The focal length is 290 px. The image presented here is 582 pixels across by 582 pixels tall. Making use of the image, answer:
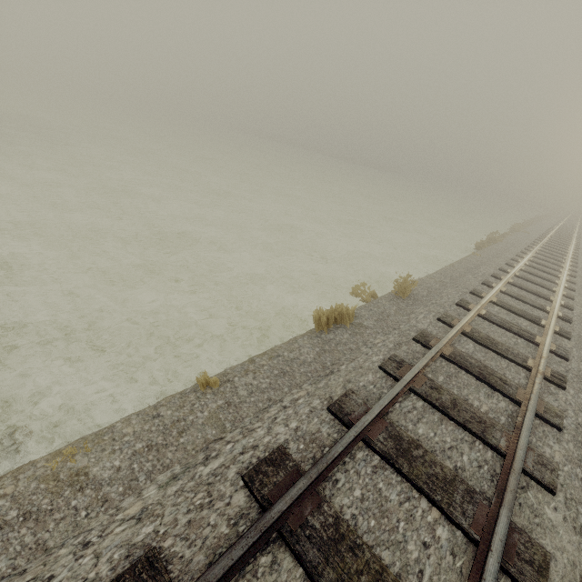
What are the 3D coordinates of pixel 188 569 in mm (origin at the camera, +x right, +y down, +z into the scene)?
(-801, 2183, 2279)

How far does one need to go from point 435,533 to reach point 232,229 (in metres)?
11.8

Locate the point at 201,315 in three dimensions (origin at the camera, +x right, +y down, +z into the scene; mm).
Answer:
(-2200, 592, 7148)

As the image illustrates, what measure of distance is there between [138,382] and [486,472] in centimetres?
538

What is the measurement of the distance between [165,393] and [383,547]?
3.86 metres

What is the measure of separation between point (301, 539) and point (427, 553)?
1.24m

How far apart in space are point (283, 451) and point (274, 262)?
8.07 metres

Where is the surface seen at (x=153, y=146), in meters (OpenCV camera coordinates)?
(-11.72, -12.26, 24.75)

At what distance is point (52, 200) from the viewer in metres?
10.9

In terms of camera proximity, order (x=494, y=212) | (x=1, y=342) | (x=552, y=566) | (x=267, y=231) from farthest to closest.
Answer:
(x=494, y=212)
(x=267, y=231)
(x=1, y=342)
(x=552, y=566)

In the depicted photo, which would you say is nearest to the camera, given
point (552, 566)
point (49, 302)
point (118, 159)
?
point (552, 566)

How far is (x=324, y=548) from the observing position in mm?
2531

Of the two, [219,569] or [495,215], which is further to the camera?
[495,215]

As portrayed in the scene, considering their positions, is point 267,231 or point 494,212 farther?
point 494,212

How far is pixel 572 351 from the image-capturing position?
6918mm

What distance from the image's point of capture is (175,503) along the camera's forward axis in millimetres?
2643

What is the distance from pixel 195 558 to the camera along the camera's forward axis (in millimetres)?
2342

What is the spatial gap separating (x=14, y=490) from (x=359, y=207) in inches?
937

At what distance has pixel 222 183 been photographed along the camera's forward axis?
778 inches

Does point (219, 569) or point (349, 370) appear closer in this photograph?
point (219, 569)

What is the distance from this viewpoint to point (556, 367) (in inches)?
241

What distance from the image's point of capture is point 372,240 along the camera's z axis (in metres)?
16.1

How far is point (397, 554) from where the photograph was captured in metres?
2.67
